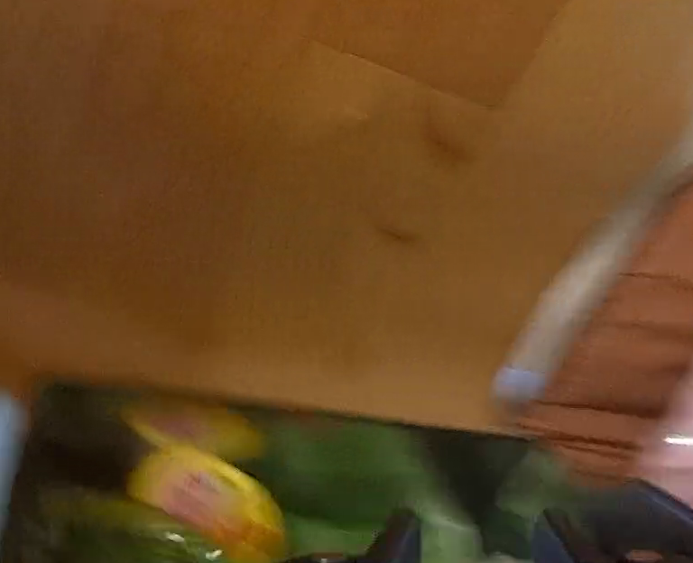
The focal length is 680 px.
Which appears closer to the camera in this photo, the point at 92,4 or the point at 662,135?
the point at 92,4

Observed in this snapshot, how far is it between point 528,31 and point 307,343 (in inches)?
7.68

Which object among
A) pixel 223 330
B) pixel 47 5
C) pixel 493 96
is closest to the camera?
pixel 47 5

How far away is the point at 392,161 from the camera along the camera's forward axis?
0.302 meters

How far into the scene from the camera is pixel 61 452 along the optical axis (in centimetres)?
20.1

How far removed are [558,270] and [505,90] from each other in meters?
0.114

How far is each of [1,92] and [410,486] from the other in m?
0.241

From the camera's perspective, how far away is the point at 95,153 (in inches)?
11.15

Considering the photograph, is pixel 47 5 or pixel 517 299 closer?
pixel 47 5

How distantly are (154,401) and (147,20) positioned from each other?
0.493 ft

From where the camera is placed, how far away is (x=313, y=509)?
23.6 cm

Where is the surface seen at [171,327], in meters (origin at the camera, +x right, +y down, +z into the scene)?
(-0.091, 0.021, 0.342)

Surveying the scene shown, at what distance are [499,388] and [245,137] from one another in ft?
0.706

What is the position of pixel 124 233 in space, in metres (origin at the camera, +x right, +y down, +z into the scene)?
(-0.106, -0.025, 0.308)

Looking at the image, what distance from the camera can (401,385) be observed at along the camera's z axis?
385mm

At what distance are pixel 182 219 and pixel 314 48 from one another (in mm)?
99

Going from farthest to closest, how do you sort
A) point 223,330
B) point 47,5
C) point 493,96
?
1. point 223,330
2. point 493,96
3. point 47,5

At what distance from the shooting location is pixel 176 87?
271mm

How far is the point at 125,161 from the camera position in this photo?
0.288 m

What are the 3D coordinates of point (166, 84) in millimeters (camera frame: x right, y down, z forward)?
(-78, -83, 270)

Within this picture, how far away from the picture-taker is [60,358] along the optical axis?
0.314 m

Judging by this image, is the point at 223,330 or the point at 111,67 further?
the point at 223,330

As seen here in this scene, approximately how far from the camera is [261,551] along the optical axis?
211 millimetres
